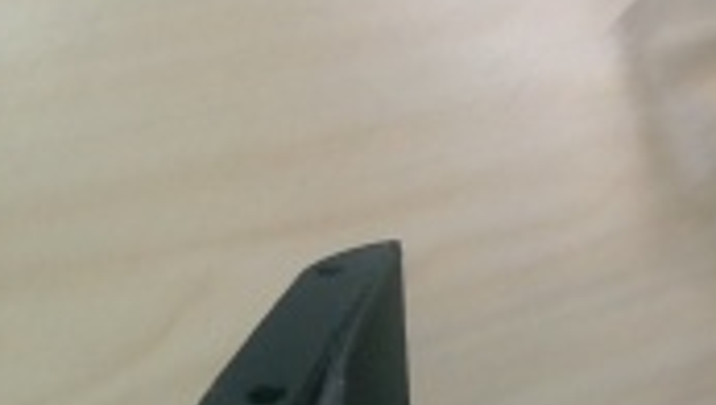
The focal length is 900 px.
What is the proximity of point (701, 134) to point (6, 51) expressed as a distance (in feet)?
0.631

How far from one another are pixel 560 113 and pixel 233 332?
10.1cm

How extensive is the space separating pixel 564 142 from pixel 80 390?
12.3 centimetres

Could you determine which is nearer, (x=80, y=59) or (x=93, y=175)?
(x=93, y=175)

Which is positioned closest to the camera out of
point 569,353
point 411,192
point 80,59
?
point 569,353

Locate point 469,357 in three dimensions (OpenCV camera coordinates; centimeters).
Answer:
(2.3, 3.2, 18.2)

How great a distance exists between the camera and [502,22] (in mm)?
265

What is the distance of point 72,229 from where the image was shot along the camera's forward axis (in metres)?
0.223

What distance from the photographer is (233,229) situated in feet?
0.711

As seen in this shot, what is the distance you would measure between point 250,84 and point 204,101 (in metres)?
0.013

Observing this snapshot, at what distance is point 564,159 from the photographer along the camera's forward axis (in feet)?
0.722

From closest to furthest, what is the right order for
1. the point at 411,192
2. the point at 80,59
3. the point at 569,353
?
the point at 569,353, the point at 411,192, the point at 80,59

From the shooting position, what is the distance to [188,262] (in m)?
0.211

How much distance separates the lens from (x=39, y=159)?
0.797ft

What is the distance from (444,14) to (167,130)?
8.6 cm

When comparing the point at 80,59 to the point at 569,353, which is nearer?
the point at 569,353

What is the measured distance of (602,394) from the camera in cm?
17.0

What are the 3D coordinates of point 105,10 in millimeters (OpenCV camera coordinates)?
(-71, -56, 288)

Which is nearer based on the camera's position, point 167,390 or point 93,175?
point 167,390

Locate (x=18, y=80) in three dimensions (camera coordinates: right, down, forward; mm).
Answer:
(-88, -32, 267)

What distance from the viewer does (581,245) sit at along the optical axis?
0.654 ft

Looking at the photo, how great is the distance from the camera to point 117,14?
287 mm

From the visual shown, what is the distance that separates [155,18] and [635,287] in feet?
0.544
